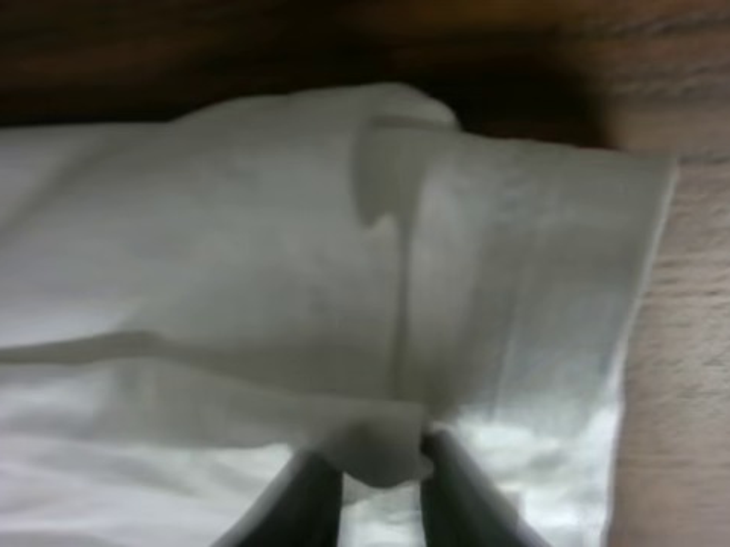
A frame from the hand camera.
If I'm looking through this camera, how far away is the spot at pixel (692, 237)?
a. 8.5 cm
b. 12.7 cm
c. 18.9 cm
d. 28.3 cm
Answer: a
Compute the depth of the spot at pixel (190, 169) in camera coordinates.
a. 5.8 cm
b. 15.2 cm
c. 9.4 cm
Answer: c
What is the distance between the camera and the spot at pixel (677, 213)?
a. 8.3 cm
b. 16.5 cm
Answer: a
